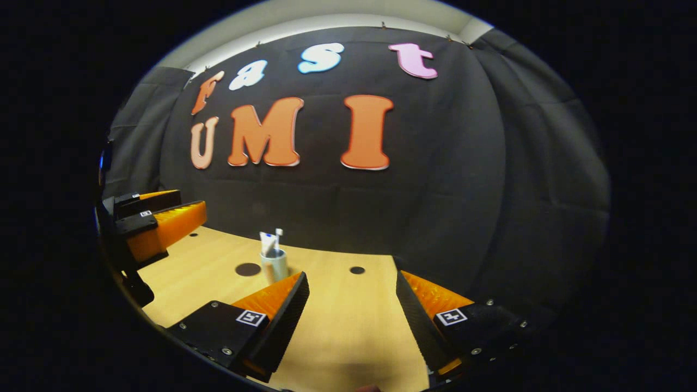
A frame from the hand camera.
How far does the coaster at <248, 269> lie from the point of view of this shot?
50.7 cm.
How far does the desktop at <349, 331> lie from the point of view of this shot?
29.6 cm.
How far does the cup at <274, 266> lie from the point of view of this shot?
44.3 cm.
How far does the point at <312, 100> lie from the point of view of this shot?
56.7 cm.
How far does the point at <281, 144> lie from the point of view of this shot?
62.0 cm.
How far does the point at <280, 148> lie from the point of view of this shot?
62.5 cm.
